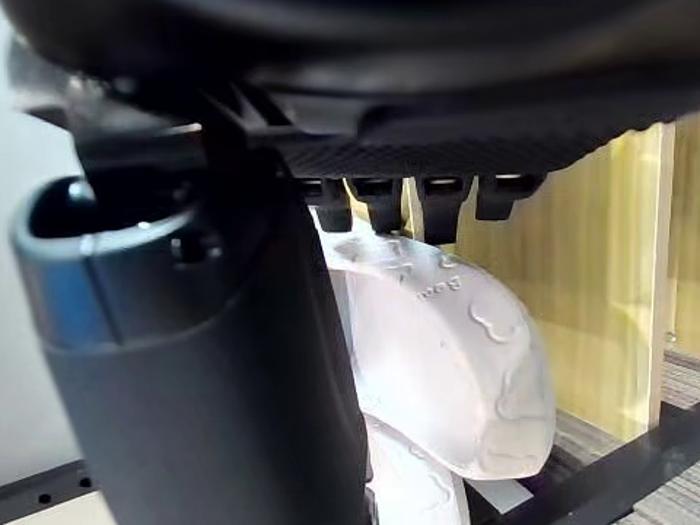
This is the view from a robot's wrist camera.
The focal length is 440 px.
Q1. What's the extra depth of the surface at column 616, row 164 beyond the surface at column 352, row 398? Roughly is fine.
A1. I'd say 0.18 meters.

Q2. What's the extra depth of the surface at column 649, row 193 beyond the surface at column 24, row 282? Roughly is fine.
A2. I'd say 0.20 meters.

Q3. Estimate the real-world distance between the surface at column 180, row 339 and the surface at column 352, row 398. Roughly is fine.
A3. Close to 0.04 meters.

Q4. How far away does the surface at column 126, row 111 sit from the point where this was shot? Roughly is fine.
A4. Roughly 0.05 meters.

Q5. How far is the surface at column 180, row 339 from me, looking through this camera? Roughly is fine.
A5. Estimated at 0.05 meters.

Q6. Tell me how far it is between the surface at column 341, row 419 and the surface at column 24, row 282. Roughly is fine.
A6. The distance is about 0.05 meters.

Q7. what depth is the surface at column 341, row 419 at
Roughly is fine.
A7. Approximately 0.07 meters.

